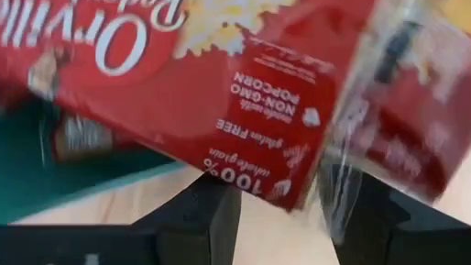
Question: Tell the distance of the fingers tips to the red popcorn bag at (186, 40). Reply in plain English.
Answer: 2.2 inches, roughly.

